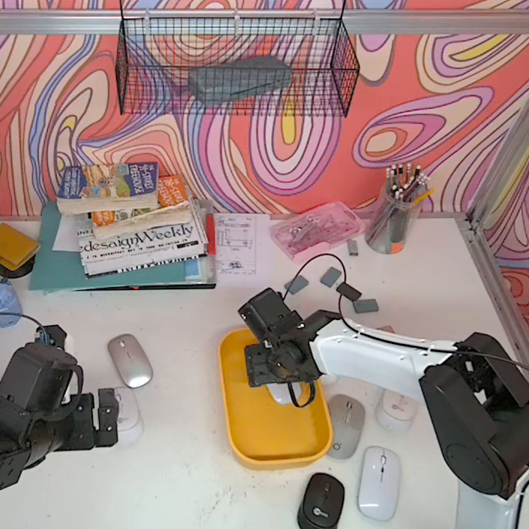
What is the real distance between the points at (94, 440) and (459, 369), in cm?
40.5
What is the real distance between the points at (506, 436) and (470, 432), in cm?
4.0
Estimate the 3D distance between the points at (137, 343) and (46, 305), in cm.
21.0
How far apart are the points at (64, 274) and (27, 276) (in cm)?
7.8
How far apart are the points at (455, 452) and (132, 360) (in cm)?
57.6
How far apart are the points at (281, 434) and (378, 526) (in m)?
0.19
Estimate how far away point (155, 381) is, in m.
0.98
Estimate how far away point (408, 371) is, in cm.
55.6
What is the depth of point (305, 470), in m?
0.87
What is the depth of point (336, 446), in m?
0.88
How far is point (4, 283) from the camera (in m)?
0.99
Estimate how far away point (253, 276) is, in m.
1.13
